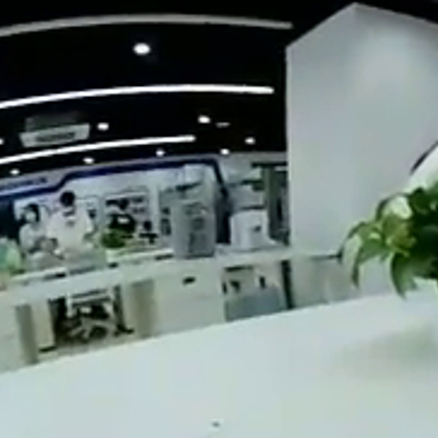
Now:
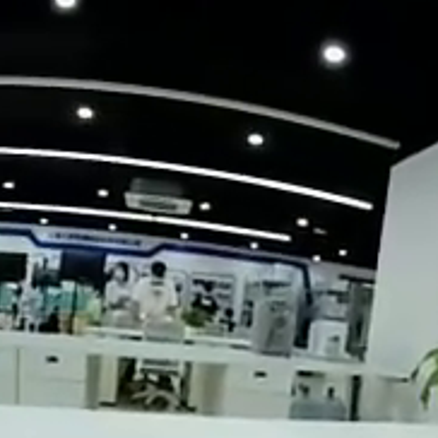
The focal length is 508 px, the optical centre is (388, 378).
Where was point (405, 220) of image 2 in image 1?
[308, 98]
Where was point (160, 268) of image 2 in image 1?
[69, 198]
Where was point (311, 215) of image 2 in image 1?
[212, 110]
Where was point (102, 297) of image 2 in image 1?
[18, 244]
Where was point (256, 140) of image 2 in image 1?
[143, 49]
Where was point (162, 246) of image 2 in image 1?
[68, 176]
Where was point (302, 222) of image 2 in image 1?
[203, 119]
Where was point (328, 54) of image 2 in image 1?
out of view
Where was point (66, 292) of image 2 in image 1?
out of view
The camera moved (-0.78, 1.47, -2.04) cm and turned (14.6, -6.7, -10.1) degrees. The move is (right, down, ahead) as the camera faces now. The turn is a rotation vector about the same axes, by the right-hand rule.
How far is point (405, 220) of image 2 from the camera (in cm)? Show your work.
In image 1: (308, 98)
Lens distortion: too large to triangulate
Estimated depth ~ 361.5 cm
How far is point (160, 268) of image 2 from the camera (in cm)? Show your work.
In image 1: (69, 198)
Lens distortion: too large to triangulate
Estimated depth ~ 483.3 cm
